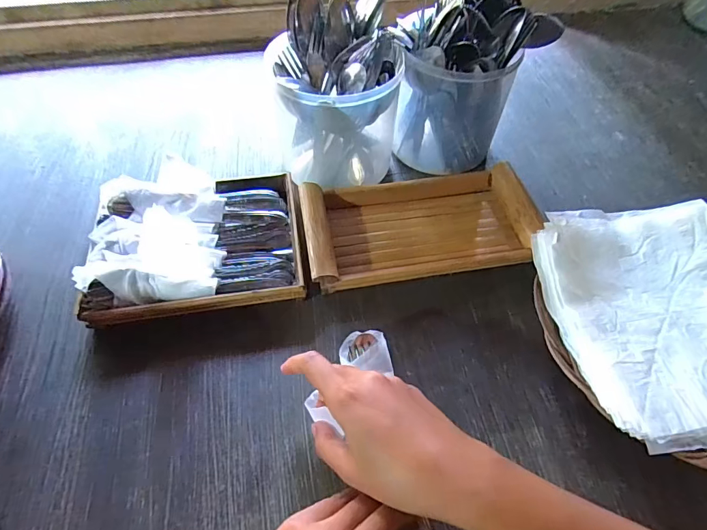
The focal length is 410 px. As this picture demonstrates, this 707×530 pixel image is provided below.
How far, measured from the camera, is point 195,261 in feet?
1.327

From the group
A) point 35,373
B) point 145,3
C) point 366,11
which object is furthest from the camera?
point 145,3

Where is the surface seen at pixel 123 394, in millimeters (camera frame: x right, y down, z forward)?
(-200, 112, 359)

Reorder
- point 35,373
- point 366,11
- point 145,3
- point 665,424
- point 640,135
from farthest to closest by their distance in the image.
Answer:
point 145,3 → point 640,135 → point 366,11 → point 35,373 → point 665,424

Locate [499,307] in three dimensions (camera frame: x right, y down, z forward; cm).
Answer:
(14.7, 4.3, 41.5)

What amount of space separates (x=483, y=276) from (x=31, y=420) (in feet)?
1.409

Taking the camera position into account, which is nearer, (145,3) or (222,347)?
(222,347)

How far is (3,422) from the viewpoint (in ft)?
1.127

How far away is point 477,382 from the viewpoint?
0.371 meters

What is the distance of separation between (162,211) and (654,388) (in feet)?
1.531

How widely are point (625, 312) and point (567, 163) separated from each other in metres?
0.247

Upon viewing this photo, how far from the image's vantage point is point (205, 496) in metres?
0.314

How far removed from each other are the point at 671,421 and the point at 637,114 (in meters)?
0.473

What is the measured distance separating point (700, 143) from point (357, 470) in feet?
2.105

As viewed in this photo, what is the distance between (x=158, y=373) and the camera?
1.212 ft

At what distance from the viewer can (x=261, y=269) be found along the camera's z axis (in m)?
0.416

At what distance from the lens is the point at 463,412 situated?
0.355m

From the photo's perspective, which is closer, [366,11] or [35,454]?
[35,454]

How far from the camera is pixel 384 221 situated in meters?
0.466

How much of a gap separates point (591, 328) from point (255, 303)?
30.4cm

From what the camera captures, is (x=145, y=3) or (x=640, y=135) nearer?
(x=640, y=135)

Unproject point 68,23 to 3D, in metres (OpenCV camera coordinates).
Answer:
(-0.452, -0.383, 0.657)

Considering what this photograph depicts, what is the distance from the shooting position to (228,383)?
0.366 metres
